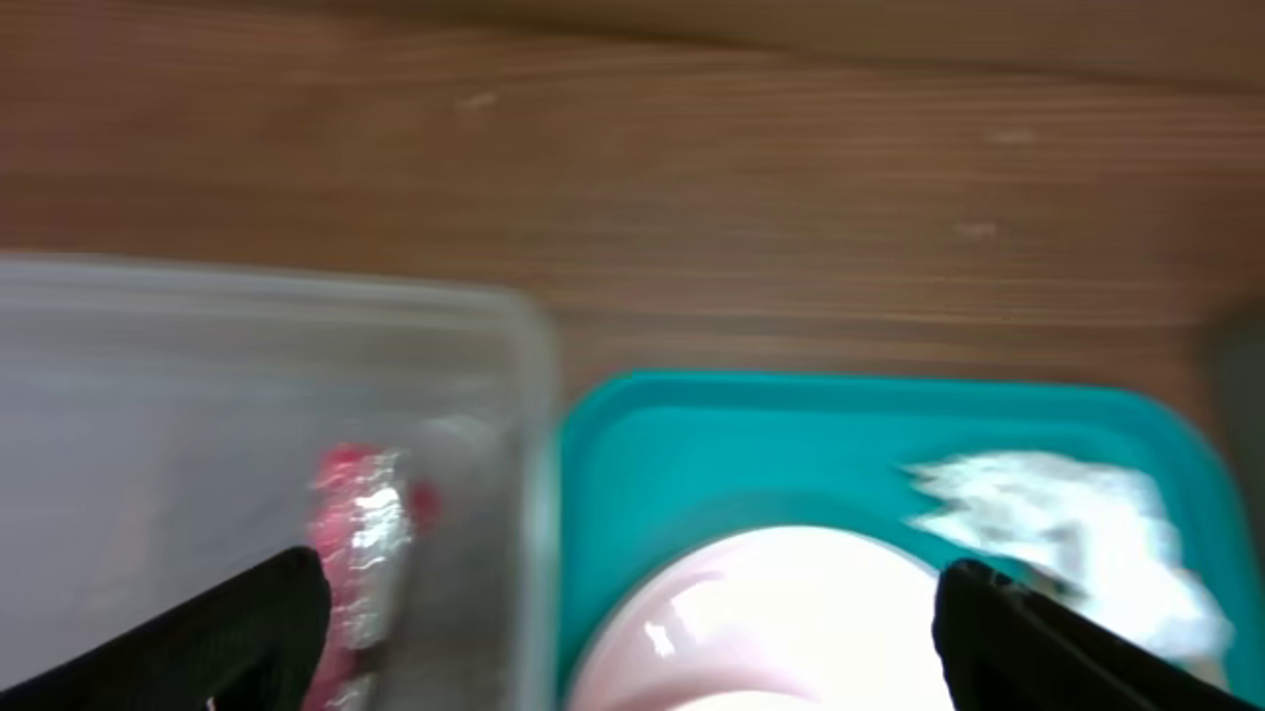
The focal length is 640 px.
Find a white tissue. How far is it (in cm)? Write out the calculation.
Pixel: (1056, 512)
Edge pixels: (953, 460), (1212, 598)
Apparent size = √((1212 − 953)² + (598 − 460)²) = 293 px
True size ≈ 12.3 cm
Depth = focal length × true size / apparent size = 640 × 12.3 / 293 = 26.9 cm
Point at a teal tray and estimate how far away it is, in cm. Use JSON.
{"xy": [708, 455], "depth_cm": 28.3}
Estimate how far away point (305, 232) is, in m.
0.305
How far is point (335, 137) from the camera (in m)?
0.320
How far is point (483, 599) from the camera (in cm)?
25.9
